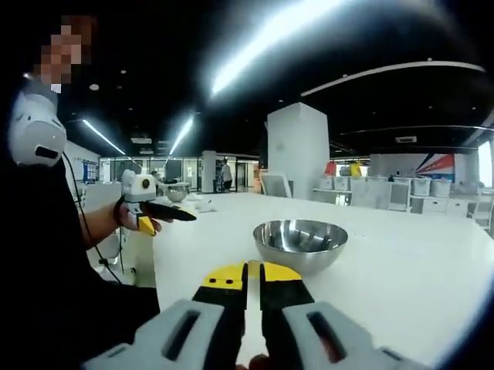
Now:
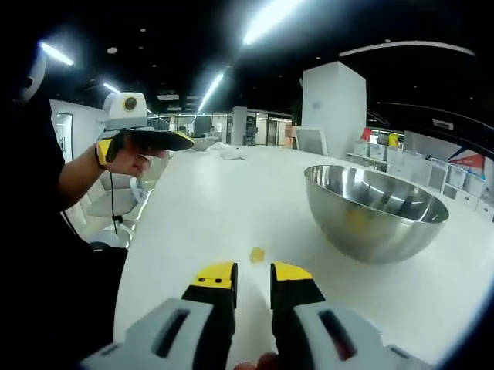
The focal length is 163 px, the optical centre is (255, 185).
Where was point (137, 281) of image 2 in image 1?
[169, 295]
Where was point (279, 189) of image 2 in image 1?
[244, 237]
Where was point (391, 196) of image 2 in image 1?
[314, 236]
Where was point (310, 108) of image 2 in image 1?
[275, 150]
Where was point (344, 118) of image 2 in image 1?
[307, 156]
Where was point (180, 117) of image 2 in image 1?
[152, 161]
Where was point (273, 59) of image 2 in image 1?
[240, 105]
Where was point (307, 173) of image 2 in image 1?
[255, 232]
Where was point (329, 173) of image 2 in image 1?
[271, 228]
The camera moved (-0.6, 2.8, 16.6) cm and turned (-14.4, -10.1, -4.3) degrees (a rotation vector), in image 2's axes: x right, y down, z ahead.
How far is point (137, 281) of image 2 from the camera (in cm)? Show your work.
Same point in image 1: (169, 295)
Lens distortion: too large to triangulate
Depth by eye ≈ 10.5 cm
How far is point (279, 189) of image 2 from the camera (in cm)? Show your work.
Same point in image 1: (244, 237)
Lens distortion: small
Without the rotation = (244, 237) rotated by (14.4, 10.1, 4.3) degrees = (271, 195)
Parallax in x = 271 − 279 = -8 px, too small to triangulate
Depth by eye ≈ 39.9 cm
